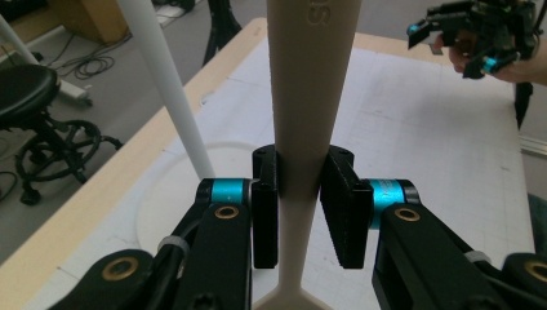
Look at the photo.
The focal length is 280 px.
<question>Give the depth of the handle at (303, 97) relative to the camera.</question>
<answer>Looks like 7.7 cm.</answer>
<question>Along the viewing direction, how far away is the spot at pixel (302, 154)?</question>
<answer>Close to 9.1 cm.</answer>
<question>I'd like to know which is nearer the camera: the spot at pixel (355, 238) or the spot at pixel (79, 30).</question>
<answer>The closer one is the spot at pixel (355, 238).</answer>
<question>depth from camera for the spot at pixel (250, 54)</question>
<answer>Close to 61.2 cm.</answer>
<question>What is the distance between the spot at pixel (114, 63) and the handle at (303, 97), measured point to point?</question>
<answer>Approximately 212.3 cm.</answer>
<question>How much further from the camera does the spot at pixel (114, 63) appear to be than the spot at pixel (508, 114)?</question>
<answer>My estimate is 136.3 cm.</answer>
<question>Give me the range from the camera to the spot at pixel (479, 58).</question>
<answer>Roughly 33.1 cm from the viewpoint.</answer>
